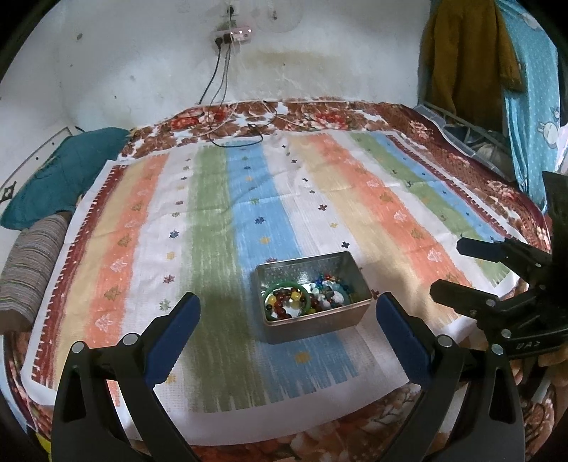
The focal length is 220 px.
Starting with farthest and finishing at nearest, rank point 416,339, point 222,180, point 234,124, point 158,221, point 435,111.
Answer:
point 435,111 > point 234,124 > point 222,180 > point 158,221 > point 416,339

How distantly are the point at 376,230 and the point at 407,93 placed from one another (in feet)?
4.014

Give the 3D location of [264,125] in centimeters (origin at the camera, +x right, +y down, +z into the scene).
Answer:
(-10.0, -46.2, 84.2)

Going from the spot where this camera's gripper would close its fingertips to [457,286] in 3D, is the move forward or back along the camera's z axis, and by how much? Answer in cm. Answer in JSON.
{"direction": "back", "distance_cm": 2.0}

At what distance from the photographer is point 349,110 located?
0.972m

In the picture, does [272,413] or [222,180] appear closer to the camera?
[272,413]

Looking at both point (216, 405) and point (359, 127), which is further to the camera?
point (359, 127)

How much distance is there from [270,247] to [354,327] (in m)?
0.207

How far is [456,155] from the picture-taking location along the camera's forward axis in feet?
2.693

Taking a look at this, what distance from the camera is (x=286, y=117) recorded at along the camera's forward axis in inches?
34.91

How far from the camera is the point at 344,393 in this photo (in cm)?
20.9

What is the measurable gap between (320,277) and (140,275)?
1.078 feet

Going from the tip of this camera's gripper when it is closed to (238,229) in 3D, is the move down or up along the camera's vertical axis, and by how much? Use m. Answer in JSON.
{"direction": "up", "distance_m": 0.045}

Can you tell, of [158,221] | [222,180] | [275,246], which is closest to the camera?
[275,246]

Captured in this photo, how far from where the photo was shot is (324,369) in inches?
9.43

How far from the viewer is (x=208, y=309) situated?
301 mm

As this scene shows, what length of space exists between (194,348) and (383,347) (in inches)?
10.40

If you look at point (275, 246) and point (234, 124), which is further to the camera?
point (234, 124)

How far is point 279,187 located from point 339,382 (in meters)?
0.444

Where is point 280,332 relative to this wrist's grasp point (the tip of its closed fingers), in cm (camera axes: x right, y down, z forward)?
(-0.9, 8.4, 11.7)

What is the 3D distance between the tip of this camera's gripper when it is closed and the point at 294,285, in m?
0.205

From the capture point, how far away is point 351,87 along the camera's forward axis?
3.209 feet

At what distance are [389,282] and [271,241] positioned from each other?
0.757ft

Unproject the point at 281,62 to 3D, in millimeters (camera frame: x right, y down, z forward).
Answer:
(-30, -837, 819)

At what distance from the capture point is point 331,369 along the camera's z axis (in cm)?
23.8

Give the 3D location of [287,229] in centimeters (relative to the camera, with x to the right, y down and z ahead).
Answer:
(0.0, -0.9, 43.7)

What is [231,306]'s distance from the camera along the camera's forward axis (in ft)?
1.016
